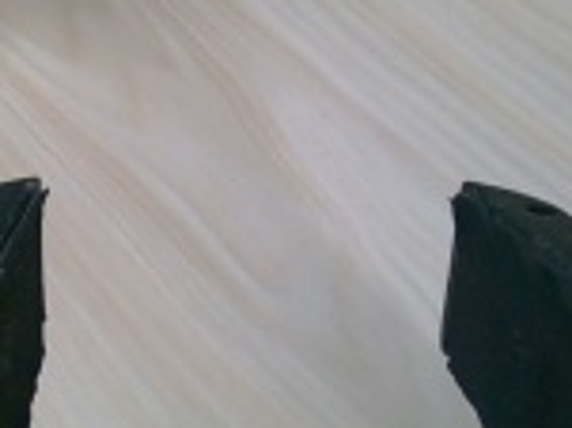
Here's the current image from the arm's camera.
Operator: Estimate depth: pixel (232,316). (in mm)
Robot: 230
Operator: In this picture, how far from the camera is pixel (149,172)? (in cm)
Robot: 25.5
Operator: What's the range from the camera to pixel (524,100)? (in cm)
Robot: 25.1
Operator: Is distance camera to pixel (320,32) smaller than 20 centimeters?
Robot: No
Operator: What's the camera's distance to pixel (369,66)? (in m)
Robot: 0.264
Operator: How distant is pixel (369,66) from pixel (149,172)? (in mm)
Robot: 77
